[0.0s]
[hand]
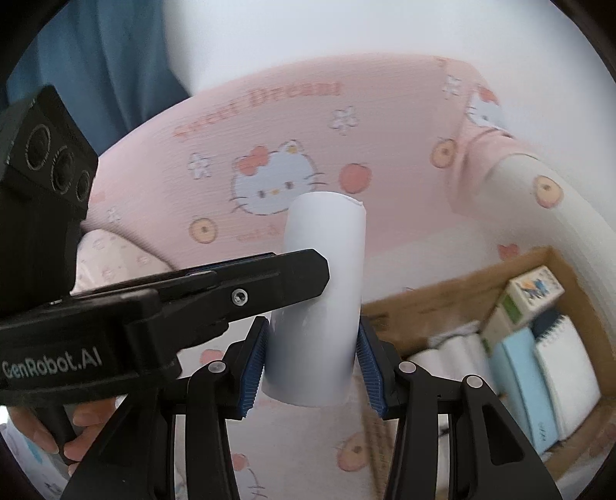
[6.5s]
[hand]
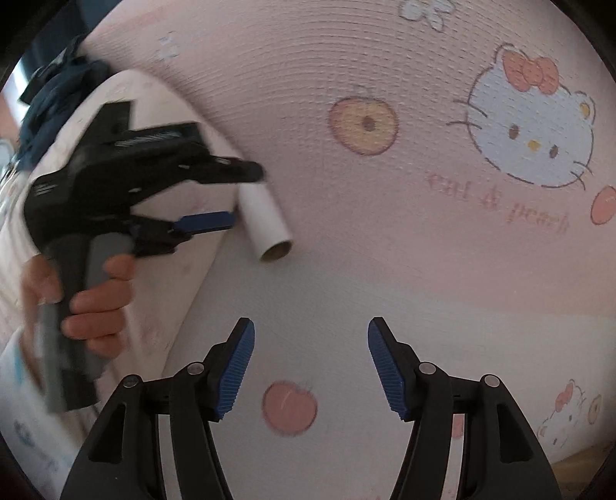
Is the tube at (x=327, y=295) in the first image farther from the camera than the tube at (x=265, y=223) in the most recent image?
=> no
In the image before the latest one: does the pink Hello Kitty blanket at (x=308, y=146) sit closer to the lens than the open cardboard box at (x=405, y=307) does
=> no
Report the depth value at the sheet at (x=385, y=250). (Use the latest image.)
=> 0.262 meters
